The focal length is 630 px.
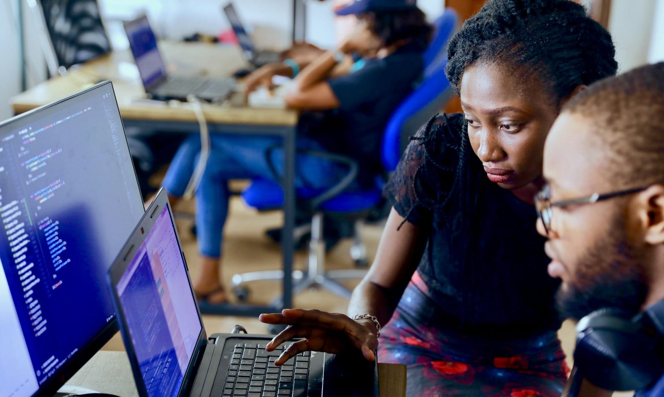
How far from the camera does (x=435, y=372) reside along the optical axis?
113cm

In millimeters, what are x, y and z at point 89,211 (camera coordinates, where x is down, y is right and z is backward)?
(16, -314, -819)

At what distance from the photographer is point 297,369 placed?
34.9 inches

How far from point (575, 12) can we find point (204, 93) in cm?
146

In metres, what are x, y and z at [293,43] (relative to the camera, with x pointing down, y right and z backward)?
(-0.82, -0.20, -3.34)

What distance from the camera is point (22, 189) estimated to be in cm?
69

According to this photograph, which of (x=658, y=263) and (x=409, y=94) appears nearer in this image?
(x=658, y=263)

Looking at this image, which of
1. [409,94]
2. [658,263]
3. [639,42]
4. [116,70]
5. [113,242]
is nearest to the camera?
[658,263]

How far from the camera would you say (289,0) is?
4059 millimetres

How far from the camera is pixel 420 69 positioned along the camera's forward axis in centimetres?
221

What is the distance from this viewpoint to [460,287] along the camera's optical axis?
3.82ft

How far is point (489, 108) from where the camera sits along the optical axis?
930 millimetres

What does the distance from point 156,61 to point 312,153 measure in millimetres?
803

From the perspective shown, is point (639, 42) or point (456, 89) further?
point (639, 42)

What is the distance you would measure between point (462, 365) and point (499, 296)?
0.14 m

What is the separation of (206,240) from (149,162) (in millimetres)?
422

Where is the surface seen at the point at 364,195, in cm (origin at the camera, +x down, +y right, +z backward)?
(-1, 11, -219)

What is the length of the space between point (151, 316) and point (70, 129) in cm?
26

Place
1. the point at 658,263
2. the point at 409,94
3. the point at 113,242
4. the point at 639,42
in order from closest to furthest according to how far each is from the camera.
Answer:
the point at 658,263 < the point at 113,242 < the point at 409,94 < the point at 639,42

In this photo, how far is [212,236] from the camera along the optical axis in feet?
7.63

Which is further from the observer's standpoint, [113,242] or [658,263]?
[113,242]

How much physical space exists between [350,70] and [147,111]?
90cm

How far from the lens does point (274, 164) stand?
2.15 meters
